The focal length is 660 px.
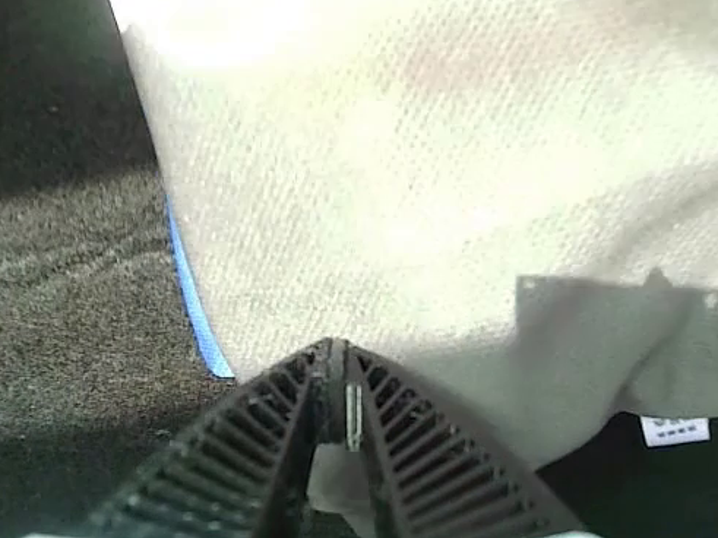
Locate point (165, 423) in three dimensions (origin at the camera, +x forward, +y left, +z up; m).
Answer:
(0.228, 0.066, -0.053)

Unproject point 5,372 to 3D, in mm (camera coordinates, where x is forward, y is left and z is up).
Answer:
(223, 117, -34)

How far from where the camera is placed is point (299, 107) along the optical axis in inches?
5.44

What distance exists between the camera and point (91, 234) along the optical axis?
0.210 meters

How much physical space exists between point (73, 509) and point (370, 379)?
0.168 m

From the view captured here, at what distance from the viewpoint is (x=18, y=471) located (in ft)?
0.765

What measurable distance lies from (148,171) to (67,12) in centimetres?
5.0

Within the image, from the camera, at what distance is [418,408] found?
0.367 ft

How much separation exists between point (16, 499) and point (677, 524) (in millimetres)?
227

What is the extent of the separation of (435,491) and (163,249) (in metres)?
0.144

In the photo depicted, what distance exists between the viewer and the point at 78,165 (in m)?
0.204

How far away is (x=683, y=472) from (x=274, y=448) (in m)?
0.171

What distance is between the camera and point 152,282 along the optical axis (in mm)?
214

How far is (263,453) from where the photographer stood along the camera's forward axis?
0.100 metres

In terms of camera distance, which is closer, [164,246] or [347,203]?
[347,203]

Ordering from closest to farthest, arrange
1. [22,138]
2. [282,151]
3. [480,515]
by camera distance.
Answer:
[480,515]
[282,151]
[22,138]

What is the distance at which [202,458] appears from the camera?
0.097m

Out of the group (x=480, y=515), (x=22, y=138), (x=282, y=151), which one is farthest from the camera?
(x=22, y=138)

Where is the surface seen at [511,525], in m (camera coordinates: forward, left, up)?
(0.087, -0.020, -0.033)

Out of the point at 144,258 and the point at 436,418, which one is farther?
the point at 144,258

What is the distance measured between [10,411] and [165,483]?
163 mm

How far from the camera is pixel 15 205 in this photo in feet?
0.680
